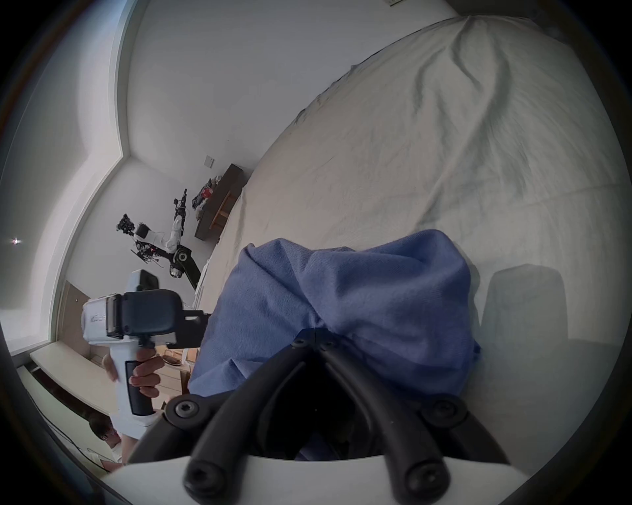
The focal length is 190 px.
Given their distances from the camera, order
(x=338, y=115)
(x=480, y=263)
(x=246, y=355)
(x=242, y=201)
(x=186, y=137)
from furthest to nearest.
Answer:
(x=186, y=137)
(x=242, y=201)
(x=338, y=115)
(x=246, y=355)
(x=480, y=263)

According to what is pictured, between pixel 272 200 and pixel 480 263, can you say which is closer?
pixel 480 263

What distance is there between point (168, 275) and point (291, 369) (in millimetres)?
2596

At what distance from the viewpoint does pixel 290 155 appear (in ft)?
1.81

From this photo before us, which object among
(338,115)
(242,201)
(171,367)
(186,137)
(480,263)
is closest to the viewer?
(480,263)

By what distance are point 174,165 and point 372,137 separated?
2578 mm

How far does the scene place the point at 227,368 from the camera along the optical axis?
4.57 inches

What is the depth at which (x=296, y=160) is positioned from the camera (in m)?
0.45

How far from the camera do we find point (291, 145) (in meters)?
0.63

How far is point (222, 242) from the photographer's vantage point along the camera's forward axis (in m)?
0.92

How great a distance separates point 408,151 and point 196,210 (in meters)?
2.21

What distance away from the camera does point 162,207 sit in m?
1.87

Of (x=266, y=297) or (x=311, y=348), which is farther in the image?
(x=266, y=297)

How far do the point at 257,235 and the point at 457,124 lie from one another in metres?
0.39

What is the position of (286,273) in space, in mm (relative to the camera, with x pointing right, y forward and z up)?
(-22, 137, -15)

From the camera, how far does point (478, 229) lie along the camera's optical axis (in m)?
0.08

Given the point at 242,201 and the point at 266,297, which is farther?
the point at 242,201

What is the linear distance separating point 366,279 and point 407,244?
0.105 feet

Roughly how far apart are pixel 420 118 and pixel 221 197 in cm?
178.3

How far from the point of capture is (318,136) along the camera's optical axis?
0.41 meters

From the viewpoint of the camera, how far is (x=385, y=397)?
48mm

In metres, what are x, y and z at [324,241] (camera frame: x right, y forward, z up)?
(0.008, 0.190, 0.012)

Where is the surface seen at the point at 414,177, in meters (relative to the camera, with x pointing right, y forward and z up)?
(0.079, 0.130, 0.062)
